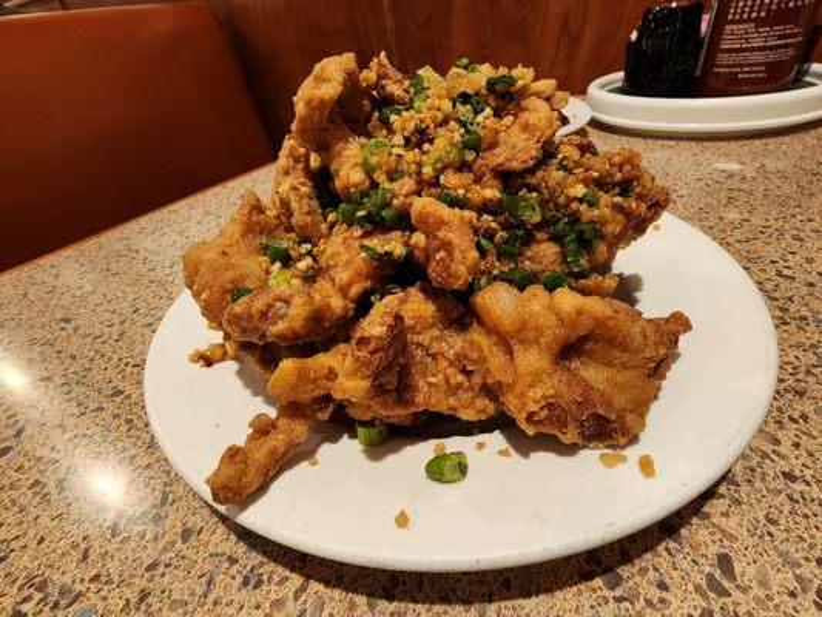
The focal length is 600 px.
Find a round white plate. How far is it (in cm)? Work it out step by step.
Position in the image: (492, 488)
Opposite edges: (196, 488), (770, 391)
Span in the image = √((770 - 196)² + (488 - 391)²) = 582 px
Actual span ≈ 22.5 cm
Distance = focal length · actual span / span in the image = 600 · 22.5 / 582 = 23.2 cm
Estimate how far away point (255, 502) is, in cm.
23.3
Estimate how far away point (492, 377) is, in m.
0.258
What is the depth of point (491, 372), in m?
0.259
